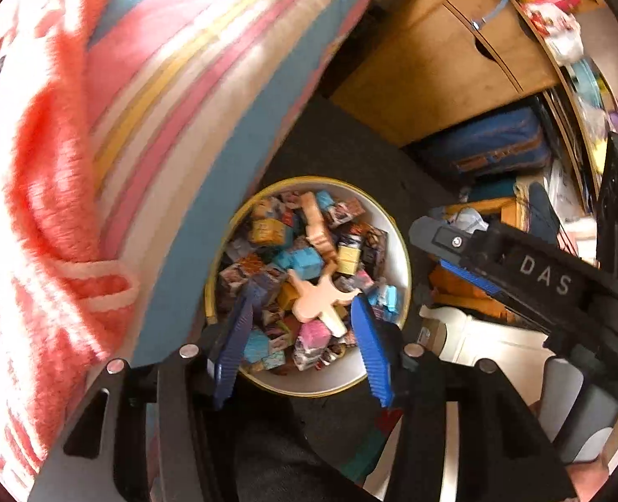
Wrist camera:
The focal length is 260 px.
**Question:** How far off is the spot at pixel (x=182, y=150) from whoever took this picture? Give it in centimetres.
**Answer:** Close to 15.7 cm.

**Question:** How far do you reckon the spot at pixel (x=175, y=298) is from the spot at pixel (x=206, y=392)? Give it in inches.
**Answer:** The distance is about 5.6 in.

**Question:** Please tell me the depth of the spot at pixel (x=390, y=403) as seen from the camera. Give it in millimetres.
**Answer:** Somewhere near 63 mm.

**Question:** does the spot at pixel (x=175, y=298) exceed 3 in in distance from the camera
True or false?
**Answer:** true

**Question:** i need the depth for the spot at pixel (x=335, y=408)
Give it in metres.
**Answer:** Looks like 0.838 m.

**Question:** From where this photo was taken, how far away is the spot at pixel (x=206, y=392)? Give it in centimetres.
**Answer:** 6.2 cm, roughly.

